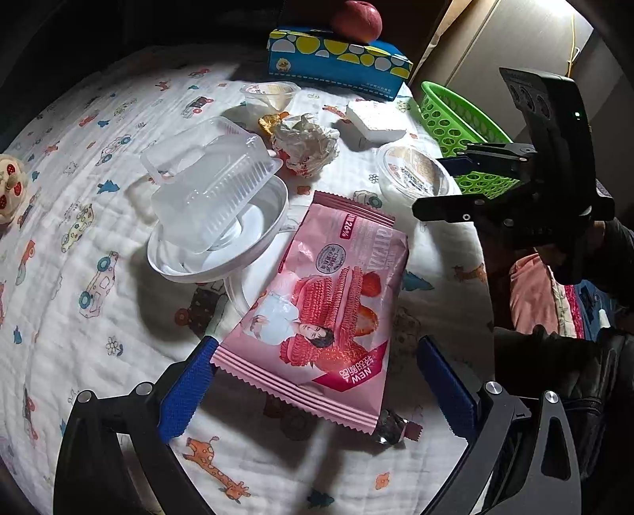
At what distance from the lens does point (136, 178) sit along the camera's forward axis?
16.8cm

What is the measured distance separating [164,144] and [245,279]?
0.155 metres

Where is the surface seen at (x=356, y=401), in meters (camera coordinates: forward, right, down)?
(0.093, 0.017, 0.057)

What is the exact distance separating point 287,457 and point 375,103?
359mm

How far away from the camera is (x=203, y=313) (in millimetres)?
138

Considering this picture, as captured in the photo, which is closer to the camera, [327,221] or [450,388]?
[450,388]

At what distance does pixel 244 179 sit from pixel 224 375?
0.390 ft

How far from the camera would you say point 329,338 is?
0.361 feet

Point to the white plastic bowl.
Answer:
(222,253)

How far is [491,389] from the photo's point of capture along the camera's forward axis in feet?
0.199

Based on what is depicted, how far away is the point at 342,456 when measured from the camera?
0.384ft

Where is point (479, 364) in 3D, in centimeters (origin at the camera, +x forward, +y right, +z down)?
(16.0, 13.7, 8.0)

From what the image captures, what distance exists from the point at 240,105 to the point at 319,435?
34.0 centimetres

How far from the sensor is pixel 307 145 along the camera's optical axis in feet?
0.537

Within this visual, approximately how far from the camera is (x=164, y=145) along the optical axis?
0.562ft

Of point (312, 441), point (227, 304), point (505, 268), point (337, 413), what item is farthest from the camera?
point (505, 268)

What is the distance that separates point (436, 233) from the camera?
20.9 centimetres

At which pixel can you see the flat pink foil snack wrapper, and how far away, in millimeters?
[322, 305], 120 millimeters
